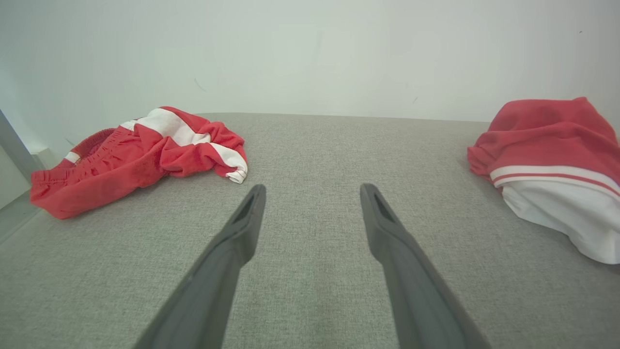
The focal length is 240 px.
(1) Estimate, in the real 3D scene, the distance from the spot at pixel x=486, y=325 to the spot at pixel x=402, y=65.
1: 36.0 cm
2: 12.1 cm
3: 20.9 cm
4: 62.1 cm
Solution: 4
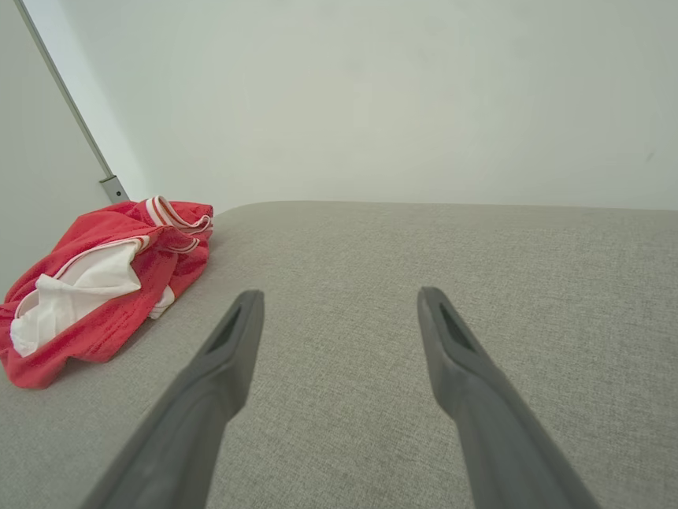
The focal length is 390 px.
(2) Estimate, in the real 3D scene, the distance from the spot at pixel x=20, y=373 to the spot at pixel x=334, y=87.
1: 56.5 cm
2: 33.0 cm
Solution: 1
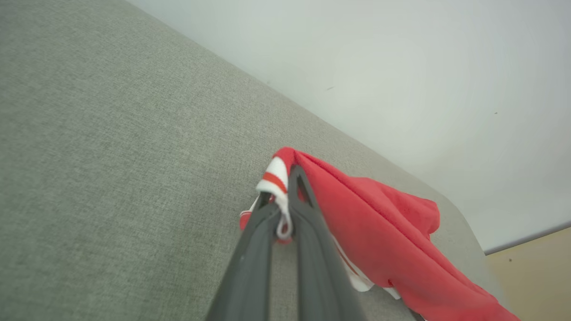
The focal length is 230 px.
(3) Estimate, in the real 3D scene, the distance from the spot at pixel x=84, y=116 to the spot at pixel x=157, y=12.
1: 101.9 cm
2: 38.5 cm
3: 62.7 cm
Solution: 2
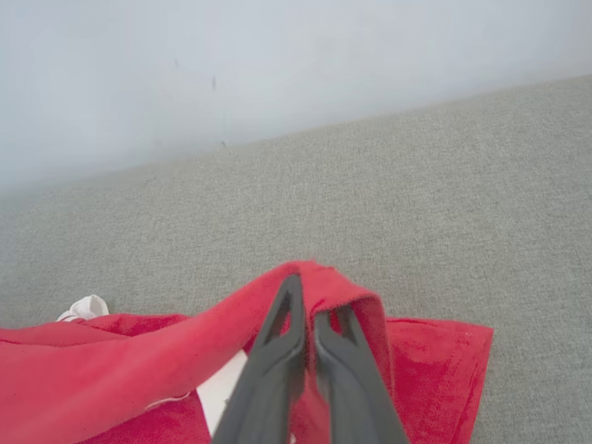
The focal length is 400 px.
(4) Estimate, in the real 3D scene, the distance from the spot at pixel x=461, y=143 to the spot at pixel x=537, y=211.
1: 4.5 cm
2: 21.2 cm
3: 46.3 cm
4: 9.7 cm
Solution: 4
